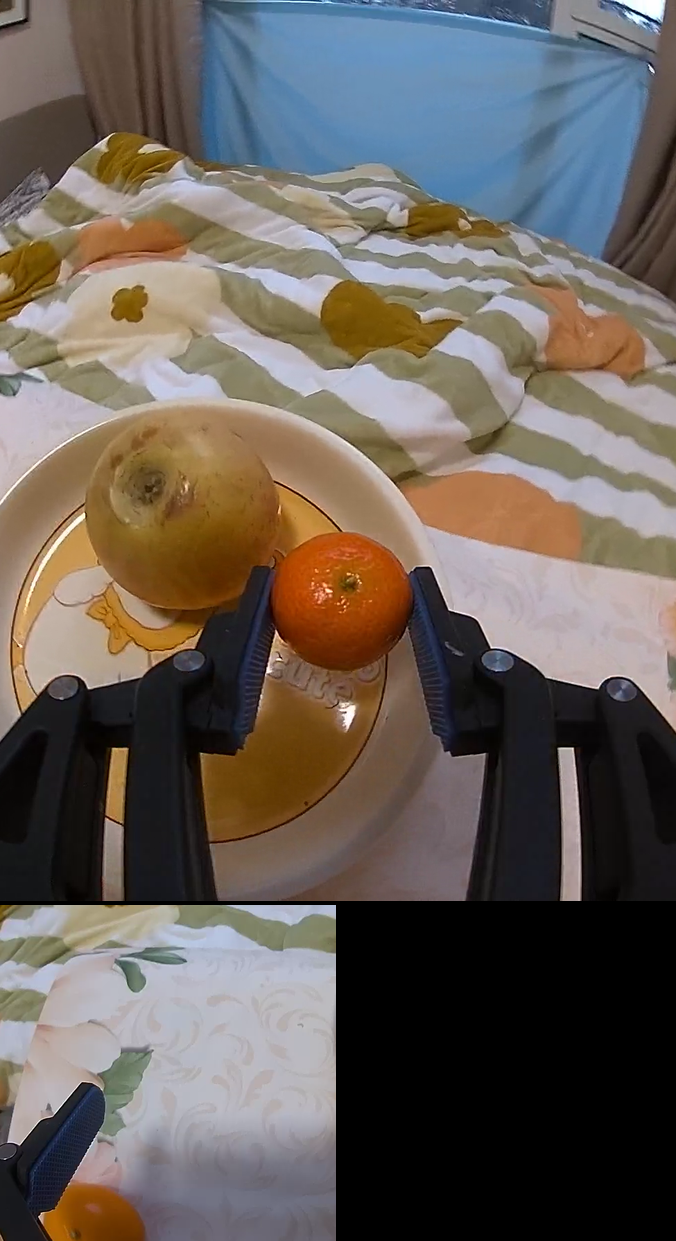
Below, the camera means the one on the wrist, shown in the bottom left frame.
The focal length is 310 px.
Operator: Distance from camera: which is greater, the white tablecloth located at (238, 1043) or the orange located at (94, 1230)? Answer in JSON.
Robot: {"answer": "white tablecloth"}
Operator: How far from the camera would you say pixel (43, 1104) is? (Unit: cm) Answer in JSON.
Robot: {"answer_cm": 22}
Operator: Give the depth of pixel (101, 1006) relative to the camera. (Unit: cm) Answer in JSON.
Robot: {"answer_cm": 24}
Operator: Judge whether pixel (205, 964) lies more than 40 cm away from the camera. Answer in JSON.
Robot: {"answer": false}
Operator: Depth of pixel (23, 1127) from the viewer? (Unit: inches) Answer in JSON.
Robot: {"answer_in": 9}
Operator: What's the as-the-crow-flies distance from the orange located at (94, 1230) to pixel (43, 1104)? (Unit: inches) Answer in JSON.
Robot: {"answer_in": 4}
